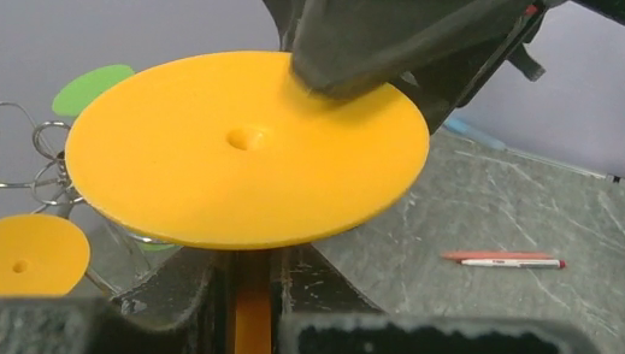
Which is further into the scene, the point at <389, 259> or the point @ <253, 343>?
point at <389, 259>
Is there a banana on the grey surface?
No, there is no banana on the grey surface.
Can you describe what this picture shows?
A large yellow disc with a dimple in its middle sits close to the camera by dark gripper parts, with a smaller yellow disc, a green piece and curled metal wire on the left and pens on a grey marbled surface to the right.
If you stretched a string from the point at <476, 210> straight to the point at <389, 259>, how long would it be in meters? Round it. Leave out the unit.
0.16
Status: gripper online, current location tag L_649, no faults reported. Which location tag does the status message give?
L_649
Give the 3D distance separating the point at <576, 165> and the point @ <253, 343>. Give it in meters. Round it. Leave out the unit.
0.92
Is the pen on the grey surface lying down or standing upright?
The pen is lying down flat on the surface.
